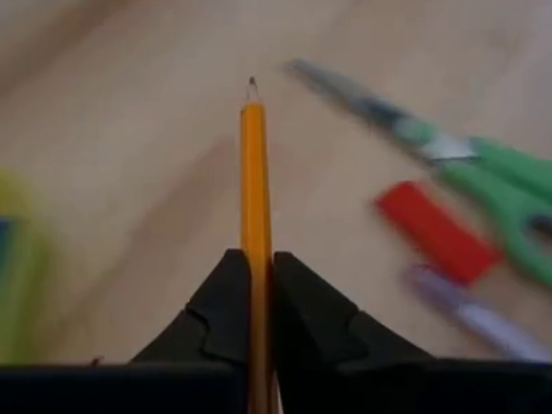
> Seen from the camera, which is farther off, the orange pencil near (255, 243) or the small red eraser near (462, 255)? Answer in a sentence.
Looking at the orange pencil near (255, 243) and the small red eraser near (462, 255), the one further back is the small red eraser.
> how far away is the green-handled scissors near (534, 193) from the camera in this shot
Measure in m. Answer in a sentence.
The distance from the camera to the green-handled scissors near (534, 193) is 0.194 metres.
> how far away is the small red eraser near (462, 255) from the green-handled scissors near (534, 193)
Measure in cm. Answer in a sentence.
The distance of the green-handled scissors near (534, 193) from the small red eraser near (462, 255) is about 4.6 centimetres.
